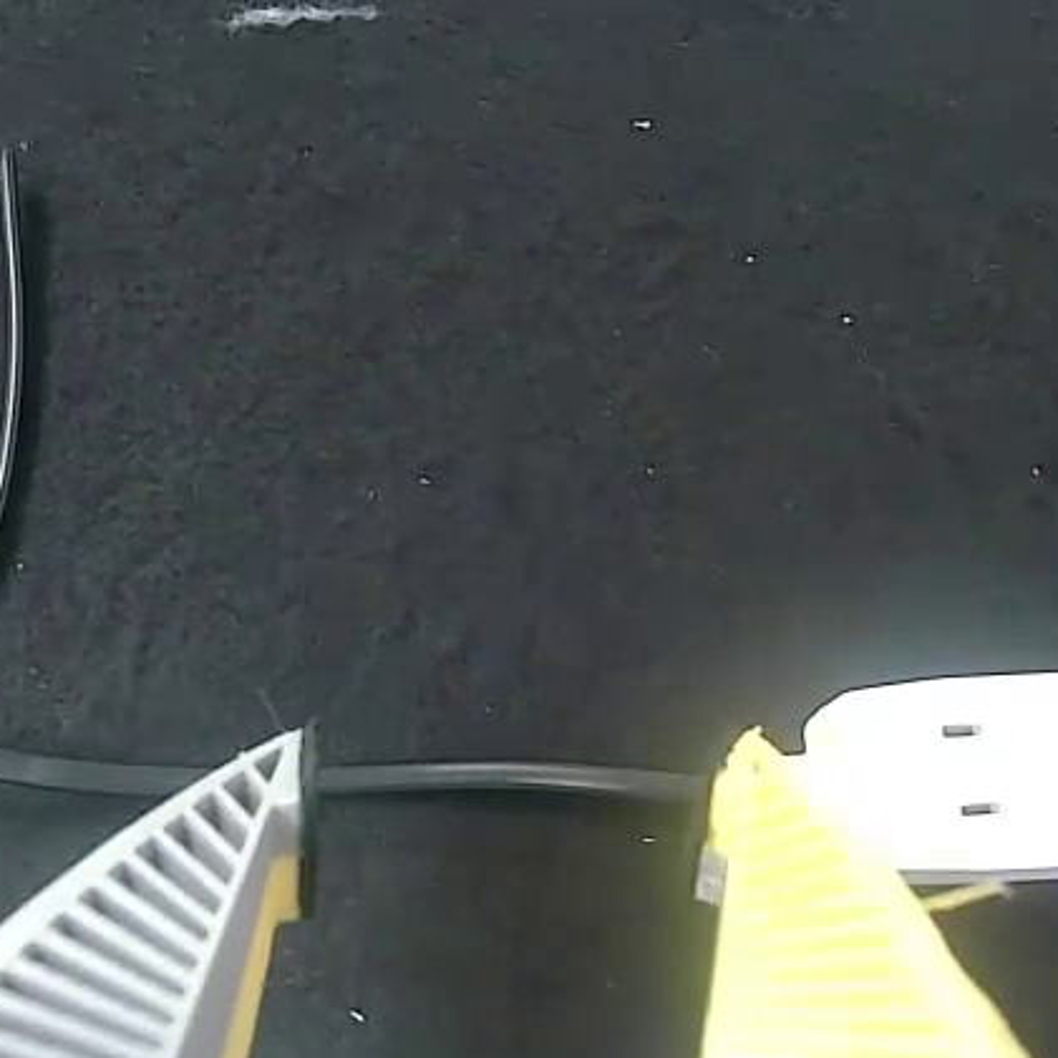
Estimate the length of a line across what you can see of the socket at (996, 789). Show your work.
Actual span ≈ 3.0 cm
Edge pixels: (991, 677), (1001, 881)
Apparent span = √((1001 − 991)² + (881 − 677)²) = 204 px
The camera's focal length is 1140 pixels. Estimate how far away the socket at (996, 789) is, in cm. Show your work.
Depth = focal length × actual span / apparent span = 1140 × 3.0 / 204 = 16.8 cm
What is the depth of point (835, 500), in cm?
21.1
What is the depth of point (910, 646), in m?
0.199
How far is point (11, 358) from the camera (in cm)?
21.8
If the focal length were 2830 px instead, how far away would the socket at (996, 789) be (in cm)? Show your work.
Depth = focal length × actual span / apparent span = 2830 × 3.0 / 204 = 41.6 cm
